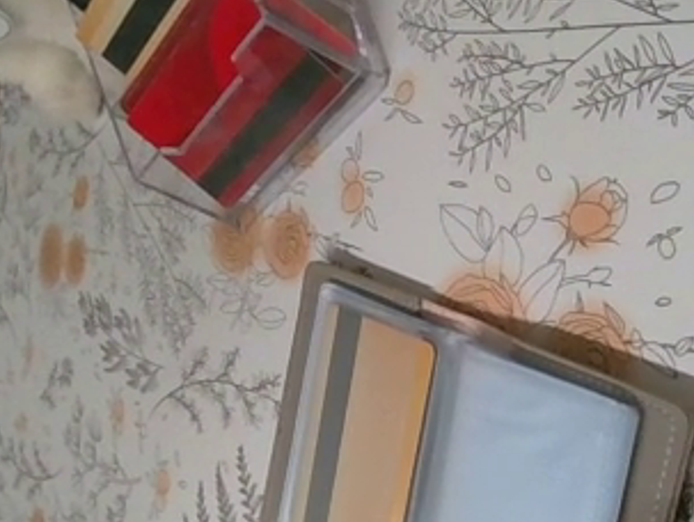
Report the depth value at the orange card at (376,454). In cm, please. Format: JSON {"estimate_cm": 28.6}
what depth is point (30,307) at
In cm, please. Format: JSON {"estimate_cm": 57.4}
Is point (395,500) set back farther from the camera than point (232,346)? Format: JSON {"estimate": false}
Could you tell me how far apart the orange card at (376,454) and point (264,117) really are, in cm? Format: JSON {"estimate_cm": 12.8}
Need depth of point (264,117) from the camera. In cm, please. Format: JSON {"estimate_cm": 32.8}
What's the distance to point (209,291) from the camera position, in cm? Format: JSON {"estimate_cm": 39.8}
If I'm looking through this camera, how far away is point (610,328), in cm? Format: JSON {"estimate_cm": 23.3}
